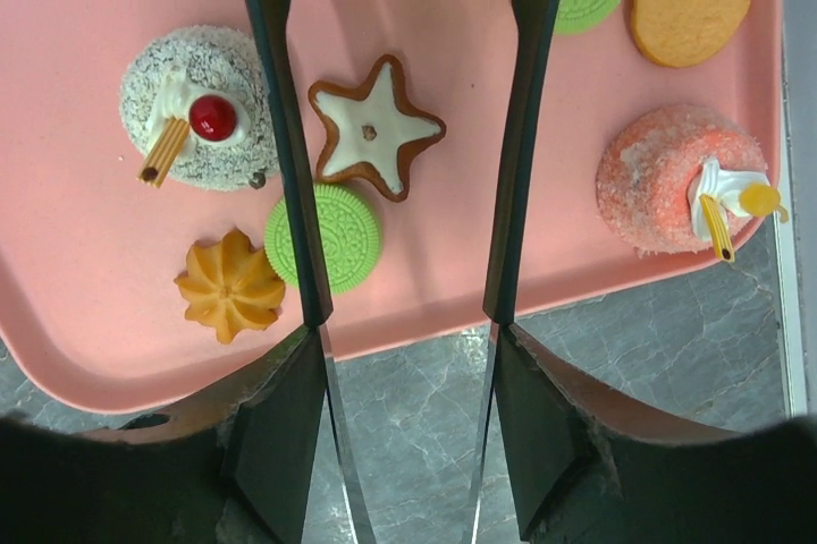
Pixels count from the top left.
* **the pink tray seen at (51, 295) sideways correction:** 145 millimeters left
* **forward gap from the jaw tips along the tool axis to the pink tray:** 35 millimeters
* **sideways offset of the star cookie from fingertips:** 13 millimeters left
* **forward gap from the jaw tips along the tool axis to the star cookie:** 68 millimeters
